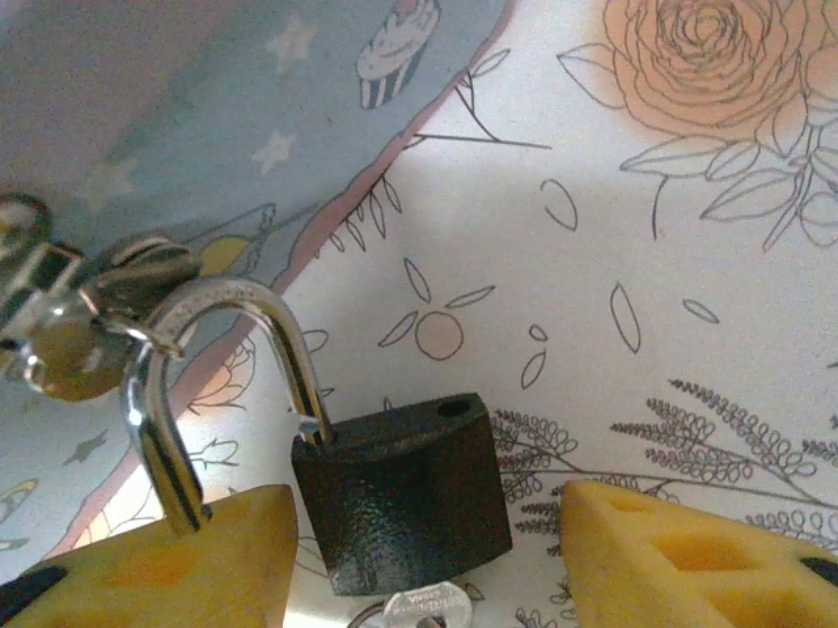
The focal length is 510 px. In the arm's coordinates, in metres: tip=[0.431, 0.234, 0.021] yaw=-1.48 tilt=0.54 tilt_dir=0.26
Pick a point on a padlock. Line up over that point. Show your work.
Padlock: pixel (407, 491)
Where the gripper would land: (429, 508)
Error right in the image ~ -0.001 m
Error up in the image ~ 0.006 m
Image right, in the arm's axes = (cos(yaw), sin(yaw)) = (cos(-1.48), sin(-1.48)) = (0.091, -0.996)
Image up, in the arm's axes = (-sin(yaw), cos(yaw)) = (0.996, 0.091)
Move = error right * image right + error up * image up = -0.001 * (0.091, -0.996) + 0.006 * (0.996, 0.091) = (0.006, 0.002) m
Goal = tip + move = (0.431, 0.234) + (0.006, 0.002) = (0.437, 0.236) m
Distance to move = sqrt(0.006**2 + 0.002**2) = 0.006 m
Lined up already (within 0.02 m)? 0.006 < 0.02, so yes
